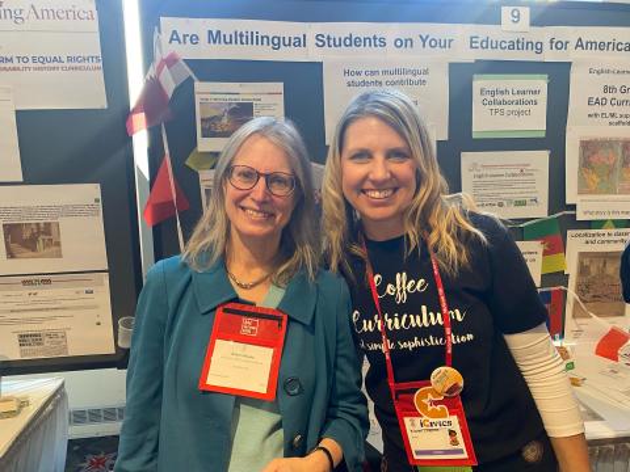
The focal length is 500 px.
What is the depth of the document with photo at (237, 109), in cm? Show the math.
Opposite edges: (195, 116), (284, 116)
Actual size ≈ 27.7 cm
Apparent size = 284 - 195 = 89 px
Depth = focal length * actual size / apparent size = 500 * 27.7 / 89 = 155.6 cm
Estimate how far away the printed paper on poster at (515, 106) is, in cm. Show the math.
Opposite edges: (471, 106), (547, 106)
Actual size ≈ 25.5 cm
Apparent size = 547 - 471 = 76 px
Depth = focal length * actual size / apparent size = 500 * 25.5 / 76 = 167.8 cm
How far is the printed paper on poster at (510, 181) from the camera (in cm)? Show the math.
Opposite edges: (461, 184), (549, 184)
Actual size ≈ 30.1 cm
Apparent size = 549 - 461 = 88 px
Depth = focal length * actual size / apparent size = 500 * 30.1 / 88 = 171.0 cm
